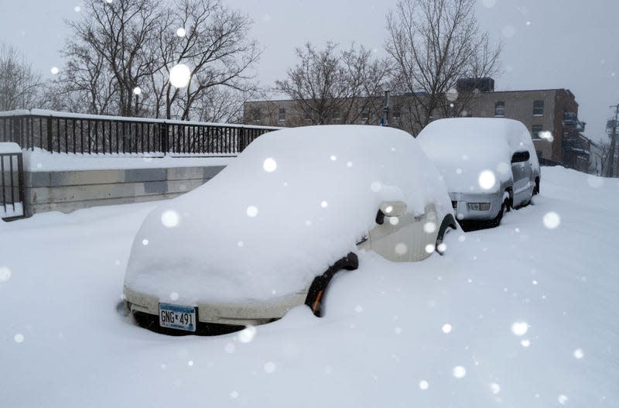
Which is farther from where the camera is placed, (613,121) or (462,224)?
(613,121)

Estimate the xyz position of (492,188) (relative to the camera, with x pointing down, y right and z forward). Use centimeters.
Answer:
(-24, 287, 751)

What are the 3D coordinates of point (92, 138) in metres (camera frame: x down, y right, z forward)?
(-1.20, -3.96, 8.74)

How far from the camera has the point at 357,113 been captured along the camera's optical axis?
102 ft

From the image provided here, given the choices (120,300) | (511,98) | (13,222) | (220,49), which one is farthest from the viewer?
(511,98)

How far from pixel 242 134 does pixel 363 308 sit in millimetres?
10633

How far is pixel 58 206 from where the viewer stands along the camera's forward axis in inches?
307

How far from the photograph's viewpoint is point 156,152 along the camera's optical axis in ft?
33.3

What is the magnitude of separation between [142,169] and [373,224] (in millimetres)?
6656

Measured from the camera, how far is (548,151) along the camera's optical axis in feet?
164

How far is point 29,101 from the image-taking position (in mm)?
34062

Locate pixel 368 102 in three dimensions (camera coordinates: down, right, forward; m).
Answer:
(-6.45, 3.77, 30.48)

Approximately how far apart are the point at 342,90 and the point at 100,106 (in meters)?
14.3

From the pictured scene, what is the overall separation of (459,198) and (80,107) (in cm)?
2635

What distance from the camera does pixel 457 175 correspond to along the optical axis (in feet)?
25.6

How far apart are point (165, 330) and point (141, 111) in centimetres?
2729

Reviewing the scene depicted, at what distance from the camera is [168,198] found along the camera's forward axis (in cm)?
984

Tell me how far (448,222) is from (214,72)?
2500 cm

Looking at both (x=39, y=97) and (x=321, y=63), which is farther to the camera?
(x=39, y=97)

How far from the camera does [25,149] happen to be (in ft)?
25.4

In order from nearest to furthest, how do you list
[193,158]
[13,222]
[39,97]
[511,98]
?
1. [13,222]
2. [193,158]
3. [39,97]
4. [511,98]

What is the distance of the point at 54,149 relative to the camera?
8031 millimetres

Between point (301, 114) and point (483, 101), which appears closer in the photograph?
point (301, 114)
